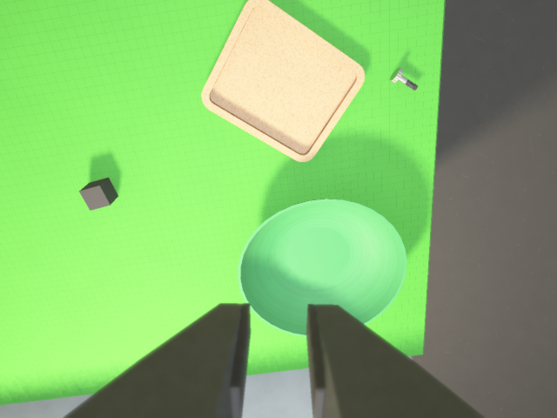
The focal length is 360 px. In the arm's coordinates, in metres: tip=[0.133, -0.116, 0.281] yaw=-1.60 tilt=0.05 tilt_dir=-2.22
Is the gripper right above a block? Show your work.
Block: at (98, 193)
Going straight down, the gripper lands at: (270, 118)
Gap right in the picture ≈ -0.185 m
Gap up in the picture ≈ -0.077 m
Picture right, in the arm's axes = (cos(yaw), sin(yaw)) = (cos(-1.60), sin(-1.60)) = (-0.029, -1.000)
Picture up, in the arm's axes = (-sin(yaw), cos(yaw)) = (1.000, -0.029)
Move = gap right × picture right + gap up × picture up = -0.185 × (-0.029, -1.000) + (-0.077) × (1.000, -0.029) = (-0.072, 0.187) m
New position = tip + move = (0.133, -0.116) + (-0.072, 0.187) = (0.061, 0.071) m
Distance to move = √((-0.072)² + 0.187²) = 0.200 m
Lined up (within 0.02 m)? 0.200 ≥ 0.02, so no
